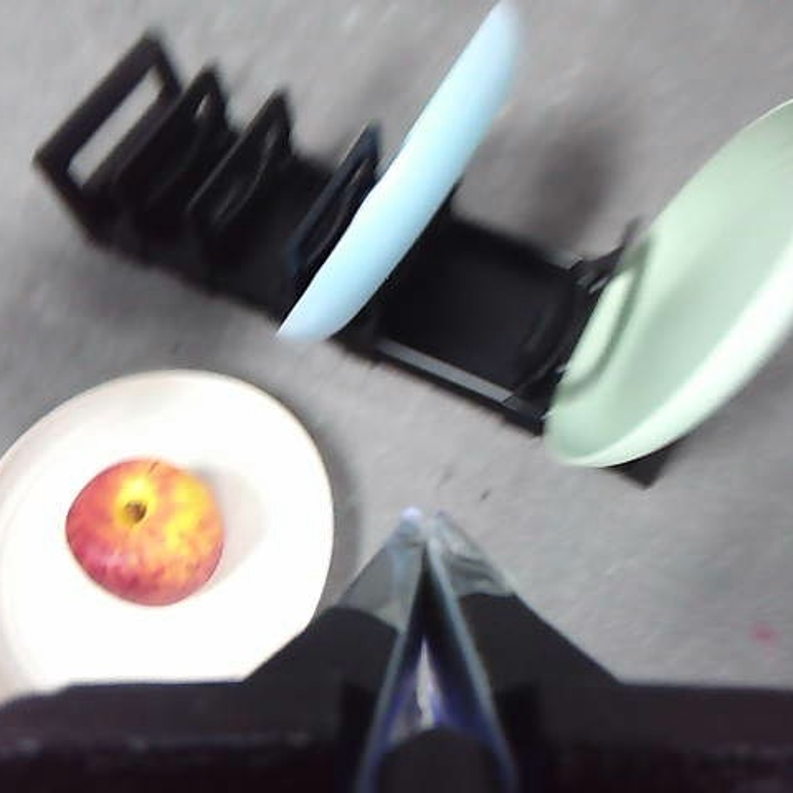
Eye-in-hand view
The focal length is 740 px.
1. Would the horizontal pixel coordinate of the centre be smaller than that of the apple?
no
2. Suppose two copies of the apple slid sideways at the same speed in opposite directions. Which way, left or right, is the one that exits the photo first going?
left
